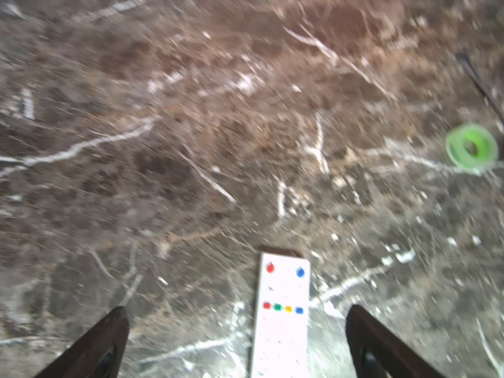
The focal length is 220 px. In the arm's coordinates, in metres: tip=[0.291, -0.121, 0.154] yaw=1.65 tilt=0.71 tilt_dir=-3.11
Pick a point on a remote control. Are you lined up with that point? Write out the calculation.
Remote control: at (279, 346)
Where the gripper would land if it went straight down: (227, 277)
Gap right in the picture ≈ 0.050 m
Gap up in the picture ≈ -0.057 m
Picture right, in the arm's axes = (cos(yaw), sin(yaw)) = (cos(1.65), sin(1.65)) = (-0.079, 0.997)
Picture up, in the arm's axes = (-sin(yaw), cos(yaw)) = (-0.997, -0.079)
Move = gap right * picture right + gap up * picture up = 0.050 * (-0.079, 0.997) + (-0.057) * (-0.997, -0.079) = (0.053, 0.054) m
Goal = tip + move = (0.291, -0.121) + (0.053, 0.054) = (0.344, -0.067) m
Length of the move = sqrt(0.053^2 + 0.054^2) = 0.076 m
Lined up (within 0.02 m)? 0.076 >= 0.02, so no
